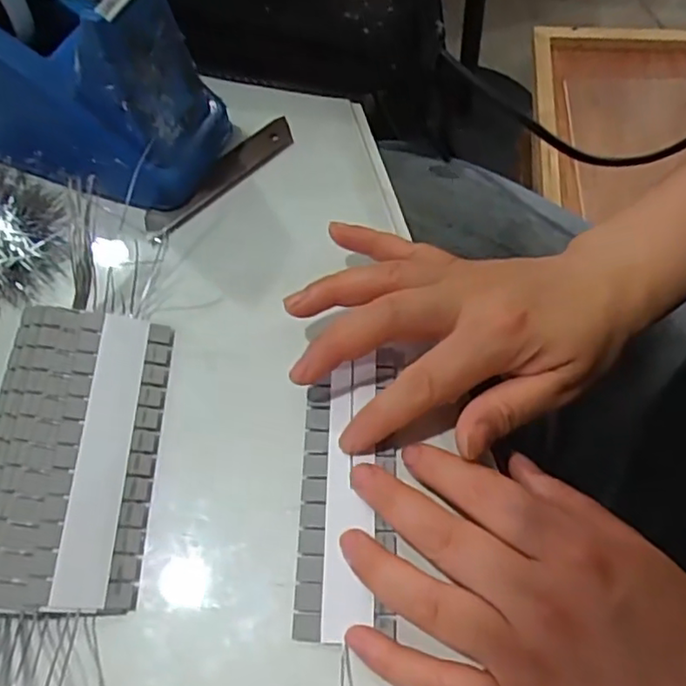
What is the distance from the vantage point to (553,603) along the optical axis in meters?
0.219

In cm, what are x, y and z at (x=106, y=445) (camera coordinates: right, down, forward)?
(-10.1, 4.4, 27.5)

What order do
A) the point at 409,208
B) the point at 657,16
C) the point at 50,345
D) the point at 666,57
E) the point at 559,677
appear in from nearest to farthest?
the point at 559,677
the point at 50,345
the point at 409,208
the point at 666,57
the point at 657,16

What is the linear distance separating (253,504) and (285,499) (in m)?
0.014

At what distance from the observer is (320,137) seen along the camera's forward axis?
36.9 cm

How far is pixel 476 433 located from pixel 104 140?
9.02 inches

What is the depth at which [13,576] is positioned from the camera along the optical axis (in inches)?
9.69

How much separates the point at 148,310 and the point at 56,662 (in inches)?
6.17

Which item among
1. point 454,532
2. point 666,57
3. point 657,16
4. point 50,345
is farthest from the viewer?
point 657,16

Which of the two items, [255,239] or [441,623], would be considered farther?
[255,239]

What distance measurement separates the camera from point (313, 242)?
0.334m

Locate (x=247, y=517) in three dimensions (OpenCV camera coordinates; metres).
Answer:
(-0.040, 0.073, 0.269)

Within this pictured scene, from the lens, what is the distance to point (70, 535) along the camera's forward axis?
25.6 centimetres

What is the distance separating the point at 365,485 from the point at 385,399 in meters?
0.036

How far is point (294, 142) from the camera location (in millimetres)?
364

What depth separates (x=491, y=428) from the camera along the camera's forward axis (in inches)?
10.08

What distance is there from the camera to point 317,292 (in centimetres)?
28.5

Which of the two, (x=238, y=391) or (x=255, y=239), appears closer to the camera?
(x=238, y=391)

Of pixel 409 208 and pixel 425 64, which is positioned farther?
pixel 409 208

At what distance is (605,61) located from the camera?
834 millimetres

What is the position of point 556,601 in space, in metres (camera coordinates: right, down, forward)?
(0.073, 0.088, 0.218)

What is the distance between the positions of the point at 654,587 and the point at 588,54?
80.6 cm

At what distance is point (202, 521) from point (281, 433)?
50mm
